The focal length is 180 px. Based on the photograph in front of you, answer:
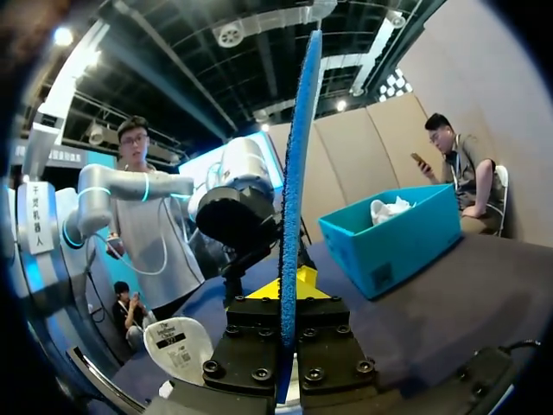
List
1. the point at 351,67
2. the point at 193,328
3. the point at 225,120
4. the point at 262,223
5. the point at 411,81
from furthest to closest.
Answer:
the point at 225,120 > the point at 351,67 > the point at 411,81 > the point at 262,223 > the point at 193,328

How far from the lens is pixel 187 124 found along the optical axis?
4486mm

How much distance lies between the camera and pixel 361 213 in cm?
65.5

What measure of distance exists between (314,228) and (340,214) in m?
1.379

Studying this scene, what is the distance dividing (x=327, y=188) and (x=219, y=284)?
66.20 inches

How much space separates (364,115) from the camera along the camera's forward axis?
2.091 meters

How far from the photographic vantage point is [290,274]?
68 mm

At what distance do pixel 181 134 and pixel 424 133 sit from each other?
624.0 centimetres

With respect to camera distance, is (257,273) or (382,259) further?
(257,273)

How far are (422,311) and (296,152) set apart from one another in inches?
11.95

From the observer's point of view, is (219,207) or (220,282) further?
(220,282)

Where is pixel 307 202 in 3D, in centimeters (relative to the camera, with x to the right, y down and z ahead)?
(20.0, -10.9, 201.3)

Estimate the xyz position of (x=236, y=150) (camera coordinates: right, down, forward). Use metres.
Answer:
(-0.104, -0.121, 0.333)

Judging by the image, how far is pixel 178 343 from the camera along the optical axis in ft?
0.417

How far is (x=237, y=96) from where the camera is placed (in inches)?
174.82

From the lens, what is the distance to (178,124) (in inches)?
169.76

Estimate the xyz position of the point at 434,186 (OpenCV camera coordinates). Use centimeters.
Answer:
(37.6, -6.8, 35.9)

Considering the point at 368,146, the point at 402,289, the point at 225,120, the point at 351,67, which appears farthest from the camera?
the point at 225,120

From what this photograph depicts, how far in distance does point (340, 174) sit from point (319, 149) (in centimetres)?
40.9

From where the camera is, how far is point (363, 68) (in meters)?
3.708

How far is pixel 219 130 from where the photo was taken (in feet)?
16.270

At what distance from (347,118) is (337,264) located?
2.200 meters
